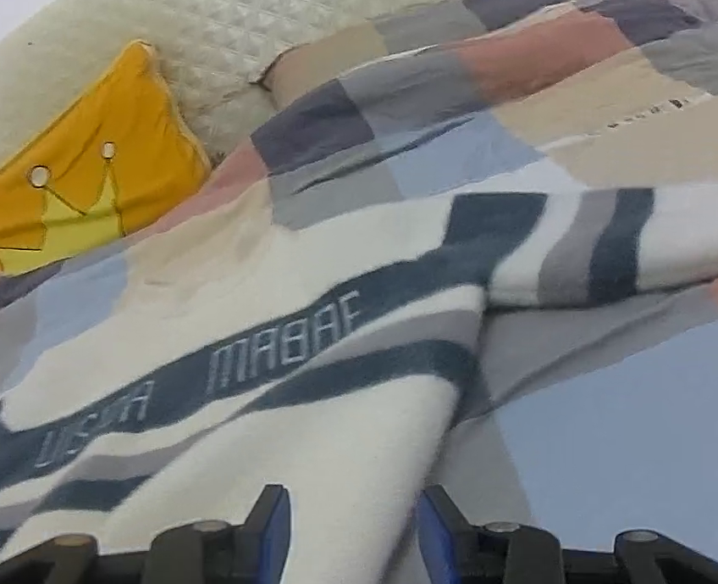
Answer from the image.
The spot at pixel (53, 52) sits 113.9 cm from the camera.
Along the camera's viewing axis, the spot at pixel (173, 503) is 32.9 cm out.
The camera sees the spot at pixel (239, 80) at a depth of 117.6 cm.
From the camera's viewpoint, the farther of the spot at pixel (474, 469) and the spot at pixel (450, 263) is the spot at pixel (450, 263).
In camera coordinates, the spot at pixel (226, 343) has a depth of 52.3 cm.
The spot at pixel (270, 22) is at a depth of 114.0 cm.
